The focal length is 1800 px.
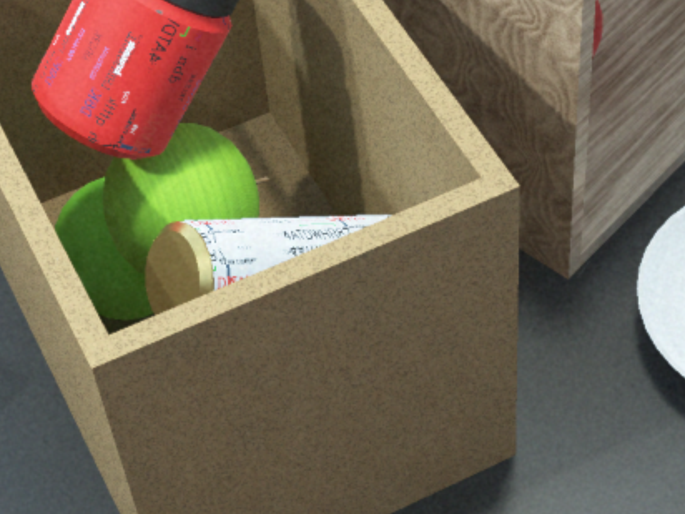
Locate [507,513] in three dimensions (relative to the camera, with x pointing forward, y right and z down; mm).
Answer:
(934, 86, 133)

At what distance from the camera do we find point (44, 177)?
1070 mm

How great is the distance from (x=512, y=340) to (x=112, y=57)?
23.3cm

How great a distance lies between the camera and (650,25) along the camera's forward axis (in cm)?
113.1

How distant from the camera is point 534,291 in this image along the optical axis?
1.022m

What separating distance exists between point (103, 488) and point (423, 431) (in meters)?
0.183

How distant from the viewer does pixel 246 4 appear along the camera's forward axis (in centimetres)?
104.4

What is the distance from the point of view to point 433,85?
2.703 ft

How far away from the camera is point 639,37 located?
3.694 feet

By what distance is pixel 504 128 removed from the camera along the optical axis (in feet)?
3.192

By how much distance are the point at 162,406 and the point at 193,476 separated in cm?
6.2

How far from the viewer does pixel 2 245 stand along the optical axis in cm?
96.1

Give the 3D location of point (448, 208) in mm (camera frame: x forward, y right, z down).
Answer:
(778, 46, -21)

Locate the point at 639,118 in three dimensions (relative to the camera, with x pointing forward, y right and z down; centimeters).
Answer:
(108.4, 17.9, -8.3)

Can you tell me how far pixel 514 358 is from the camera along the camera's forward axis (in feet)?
2.902
